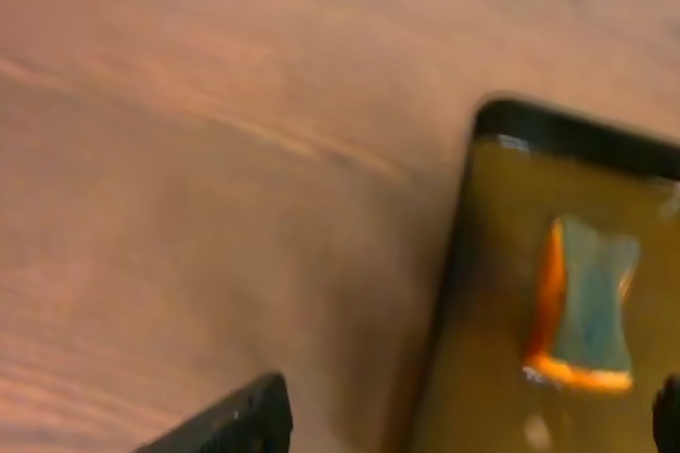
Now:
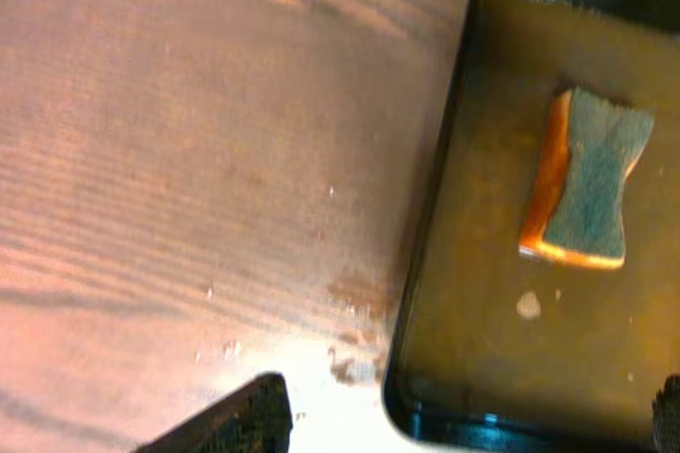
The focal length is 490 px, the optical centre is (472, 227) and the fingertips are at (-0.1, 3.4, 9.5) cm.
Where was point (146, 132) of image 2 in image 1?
[158, 261]
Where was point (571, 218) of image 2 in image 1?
[574, 335]
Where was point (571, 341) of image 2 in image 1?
out of view
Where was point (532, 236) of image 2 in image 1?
[536, 353]
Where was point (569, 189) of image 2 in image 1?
[569, 307]
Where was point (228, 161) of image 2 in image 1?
[235, 290]
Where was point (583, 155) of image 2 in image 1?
[579, 276]
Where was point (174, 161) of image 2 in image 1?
[181, 288]
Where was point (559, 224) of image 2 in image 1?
[563, 341]
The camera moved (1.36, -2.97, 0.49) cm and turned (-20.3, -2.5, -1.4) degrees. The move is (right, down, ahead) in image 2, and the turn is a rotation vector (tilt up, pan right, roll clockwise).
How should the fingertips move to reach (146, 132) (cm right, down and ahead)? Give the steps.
Same point in image 1: (158, 261)
Lens distortion: small
Corrected for the turn = (158, 261) rotated by (20.3, 2.5, 1.4) degrees = (177, 77)
Disparity in y = 77 − 132 = -55 px
Pixels from centre = 77 − 227 = -150 px
Depth = (focal length × move down − pixels from centre × move ahead) ÷ disparity = (490 × (-2.97) − (-150) × 0.49) ÷ (-55) = (-1455.3 − (-73.5)) ÷ (-55) = -1381.8 ÷ (-55) = 25.1 cm
Right of the camera ≈ -17.0 cm
Down from the camera ≈ -5.0 cm
From the fingertips = (right, down, depth) − fingertips = (-17.0, -5.0, 25.1) − (-0.1, 3.4, 9.5) = (-16.9, -8.4, 15.6) cm
Would the fingertips close on that exact spot? no
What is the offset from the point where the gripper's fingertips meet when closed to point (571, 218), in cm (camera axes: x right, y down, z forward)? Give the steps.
Same point in image 1: (574, 335)
Lens distortion: small
Corrected for the turn = (574, 335) rotated by (20.3, 2.5, 1.4) degrees = (594, 162)
Disparity in y = 162 − 218 = -56 px
Pixels from centre = 162 − 227 = -65 px
Depth = (focal length × move down − pixels from centre × move ahead) ÷ disparity = (490 × (-2.97) − (-65) × 0.49) ÷ (-56) = (-1455.3 − (-31.85)) ÷ (-56) = -1423.45 ÷ (-56) = 25.4 cm
Right of the camera = (x − centre x) × depth ÷ focal length = (571 − 472) × 25.4 ÷ 490 = 5.1 cm
Down from the camera = (y − centre y) × depth ÷ focal length = (218 − 227) × 25.4 ÷ 490 = -0.5 cm
From the fingertips = (right, down, depth) − fingertips = (5.1, -0.5, 25.4) − (-0.1, 3.4, 9.5) = (5.2, -3.9, 15.9) cm
Would the fingertips close on that exact spot? no
